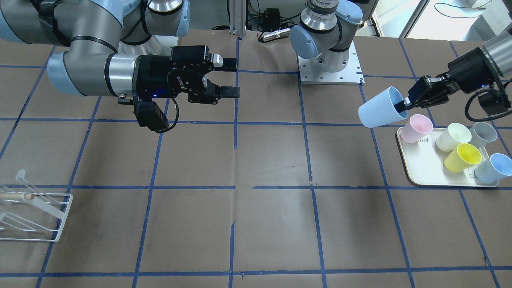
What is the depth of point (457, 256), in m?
0.779
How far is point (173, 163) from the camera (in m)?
0.889
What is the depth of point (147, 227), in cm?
77.9
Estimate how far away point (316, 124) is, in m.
0.985
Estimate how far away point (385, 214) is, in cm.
83.0
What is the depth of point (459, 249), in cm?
79.1
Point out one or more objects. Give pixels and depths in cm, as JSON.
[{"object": "yellow cup", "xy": [465, 155], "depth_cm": 89.2}, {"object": "cream white cup", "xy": [449, 138], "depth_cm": 89.4}, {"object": "cream plastic tray", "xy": [423, 161], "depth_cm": 92.7}, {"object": "white wire cup rack", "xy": [29, 213], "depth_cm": 78.2}, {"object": "grey cup", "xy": [482, 133], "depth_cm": 93.1}, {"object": "pink cup", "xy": [418, 126], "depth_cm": 94.3}]
